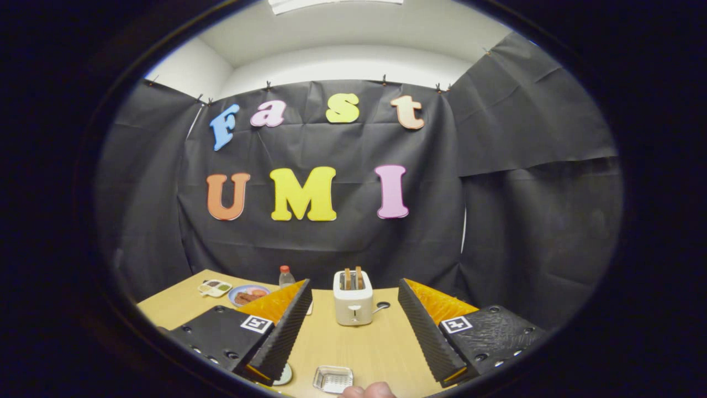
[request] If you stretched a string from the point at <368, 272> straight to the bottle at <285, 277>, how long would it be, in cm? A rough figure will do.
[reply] about 48 centimetres
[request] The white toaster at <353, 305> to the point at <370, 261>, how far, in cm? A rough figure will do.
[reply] about 45 centimetres
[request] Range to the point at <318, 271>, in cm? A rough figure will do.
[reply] about 86 centimetres
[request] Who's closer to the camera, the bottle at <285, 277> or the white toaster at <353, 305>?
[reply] the white toaster
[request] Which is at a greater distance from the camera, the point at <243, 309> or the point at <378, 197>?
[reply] the point at <378, 197>
